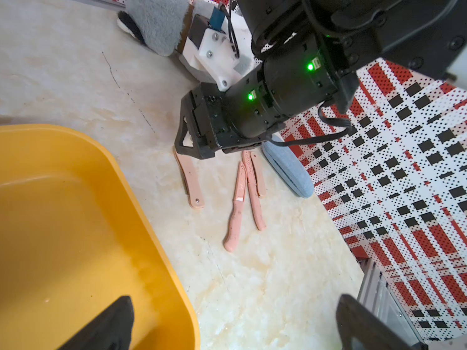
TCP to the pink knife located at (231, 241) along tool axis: 18.7cm.
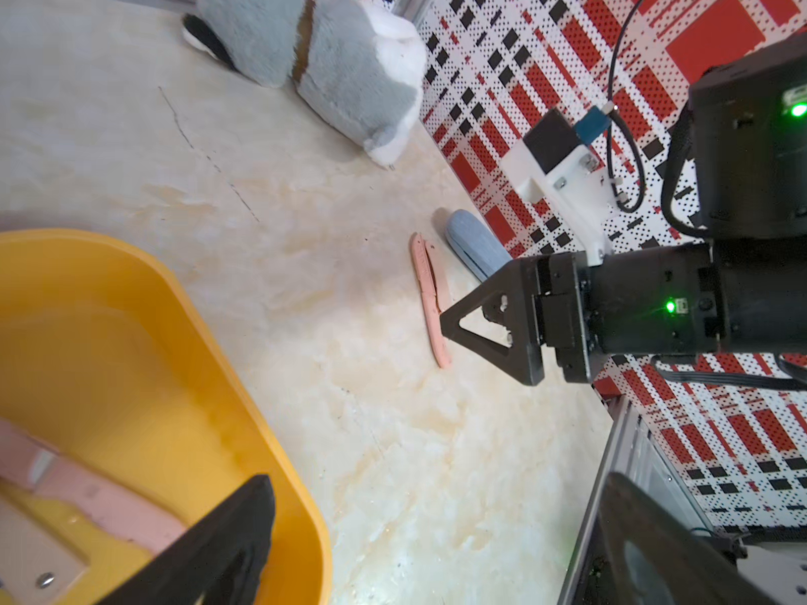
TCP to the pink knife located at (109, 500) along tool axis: 5.9cm.
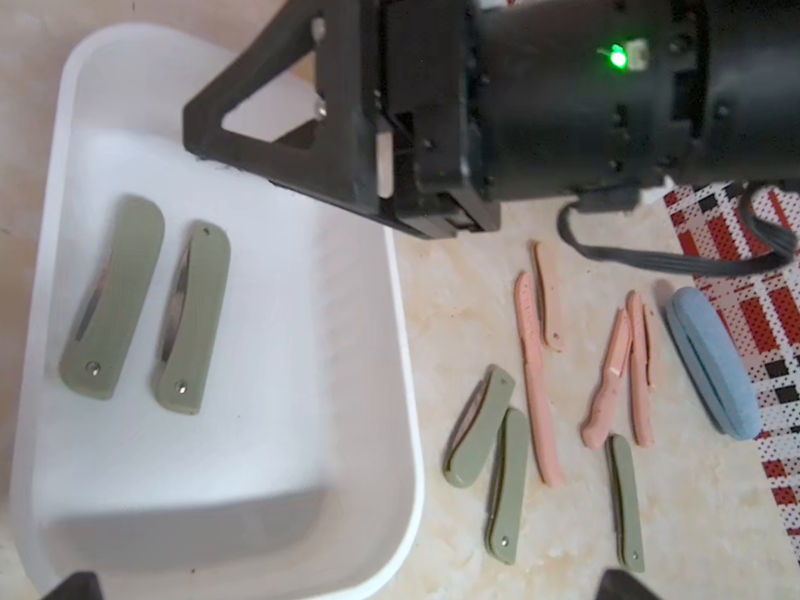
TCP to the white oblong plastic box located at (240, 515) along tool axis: 11.9cm.
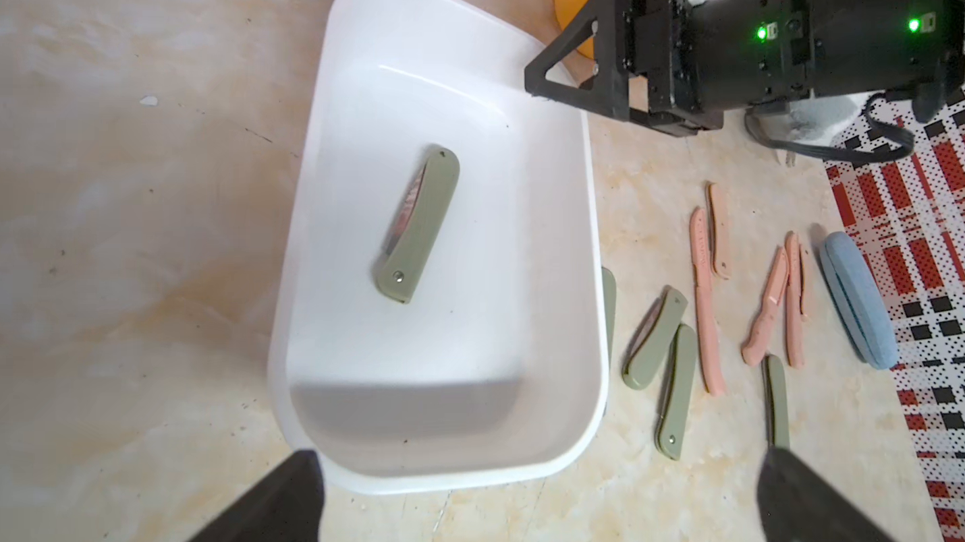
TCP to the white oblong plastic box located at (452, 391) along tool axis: 13.0cm.
